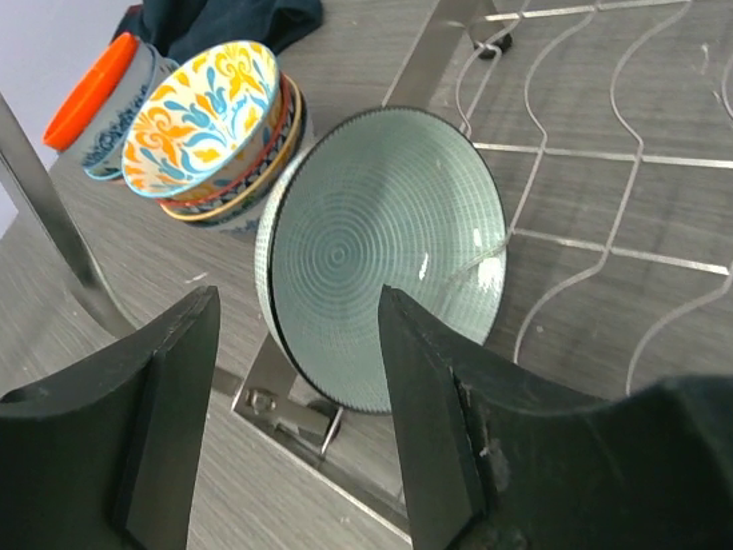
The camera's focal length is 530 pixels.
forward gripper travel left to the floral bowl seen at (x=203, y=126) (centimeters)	22.3
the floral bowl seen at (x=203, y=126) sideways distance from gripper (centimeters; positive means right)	-7.2
